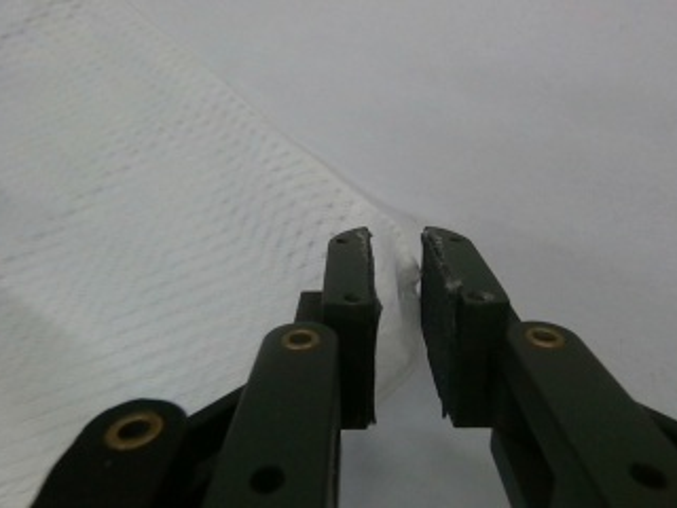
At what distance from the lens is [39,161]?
0.203m

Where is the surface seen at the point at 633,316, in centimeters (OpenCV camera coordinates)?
(8.1, 1.7, 11.9)

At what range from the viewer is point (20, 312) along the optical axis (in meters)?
0.169

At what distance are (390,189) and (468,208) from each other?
0.089ft

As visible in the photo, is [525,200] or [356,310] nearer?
[356,310]

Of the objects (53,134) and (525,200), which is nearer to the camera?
(525,200)

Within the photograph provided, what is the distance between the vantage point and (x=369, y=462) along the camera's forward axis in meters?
0.122

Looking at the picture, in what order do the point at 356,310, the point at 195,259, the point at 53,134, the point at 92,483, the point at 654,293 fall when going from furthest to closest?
the point at 53,134 > the point at 195,259 > the point at 654,293 > the point at 356,310 > the point at 92,483

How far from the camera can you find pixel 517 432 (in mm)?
70

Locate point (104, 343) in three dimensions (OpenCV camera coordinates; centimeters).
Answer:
(-7.4, 2.8, 15.0)

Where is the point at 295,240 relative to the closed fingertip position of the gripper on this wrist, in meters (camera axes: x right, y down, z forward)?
(-0.030, -0.013, 0.036)

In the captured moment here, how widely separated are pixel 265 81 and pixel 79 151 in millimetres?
84

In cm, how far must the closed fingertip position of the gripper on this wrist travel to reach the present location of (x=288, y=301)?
4.0

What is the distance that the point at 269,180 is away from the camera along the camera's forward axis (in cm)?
16.7

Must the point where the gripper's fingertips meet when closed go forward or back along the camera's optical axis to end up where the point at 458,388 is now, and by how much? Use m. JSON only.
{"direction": "back", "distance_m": 0.033}

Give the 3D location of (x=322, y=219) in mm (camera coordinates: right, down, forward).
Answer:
(-5, -11, 149)

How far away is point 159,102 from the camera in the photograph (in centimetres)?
20.2

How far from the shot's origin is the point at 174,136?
0.624 ft

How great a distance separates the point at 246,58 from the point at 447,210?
0.116m

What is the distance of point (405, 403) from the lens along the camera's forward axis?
0.409 ft

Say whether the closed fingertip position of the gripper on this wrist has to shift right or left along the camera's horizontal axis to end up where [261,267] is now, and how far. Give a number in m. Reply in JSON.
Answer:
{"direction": "left", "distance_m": 0.040}

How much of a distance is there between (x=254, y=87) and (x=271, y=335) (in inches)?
5.69

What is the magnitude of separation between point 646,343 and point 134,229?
0.170 meters

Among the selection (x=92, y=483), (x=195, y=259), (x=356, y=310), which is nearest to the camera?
(x=92, y=483)

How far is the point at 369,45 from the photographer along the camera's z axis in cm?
18.7

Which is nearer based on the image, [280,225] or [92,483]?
[92,483]

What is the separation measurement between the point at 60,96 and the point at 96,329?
12.7 centimetres
